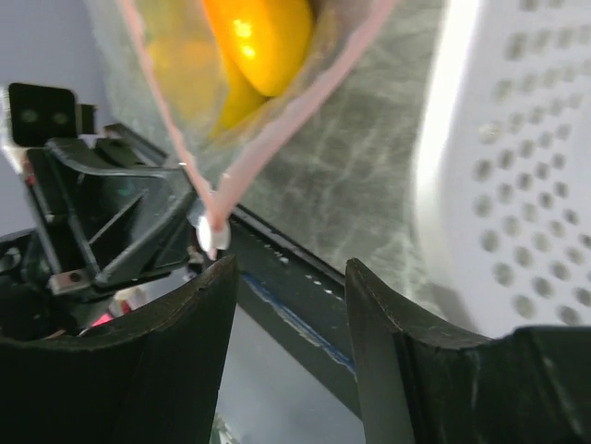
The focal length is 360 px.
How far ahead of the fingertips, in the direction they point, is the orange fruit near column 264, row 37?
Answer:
approximately 12.4 cm
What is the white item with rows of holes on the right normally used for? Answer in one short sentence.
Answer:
It is a basket used for holding or carrying things.
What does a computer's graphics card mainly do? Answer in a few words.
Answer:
Renders images for display
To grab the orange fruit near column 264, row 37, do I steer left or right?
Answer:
left
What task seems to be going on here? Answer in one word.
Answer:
Bagging
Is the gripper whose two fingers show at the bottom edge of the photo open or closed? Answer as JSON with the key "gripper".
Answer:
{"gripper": "open"}
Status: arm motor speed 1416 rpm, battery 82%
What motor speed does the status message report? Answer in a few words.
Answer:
1416 rpm
